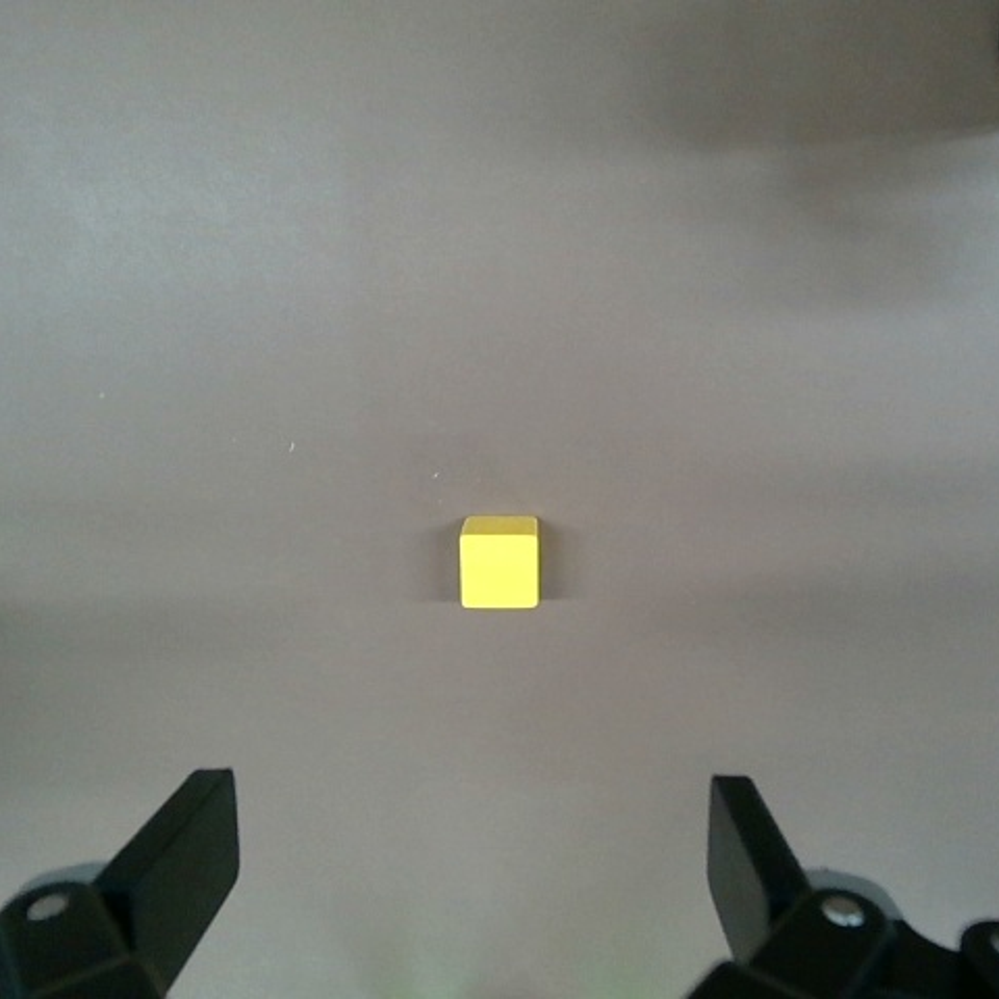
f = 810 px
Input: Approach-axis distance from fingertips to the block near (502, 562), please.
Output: 34.4 cm
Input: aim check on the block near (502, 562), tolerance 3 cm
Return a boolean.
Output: True
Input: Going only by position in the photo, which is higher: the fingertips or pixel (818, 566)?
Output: Pixel (818, 566)
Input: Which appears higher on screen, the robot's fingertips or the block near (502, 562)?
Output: The block near (502, 562)
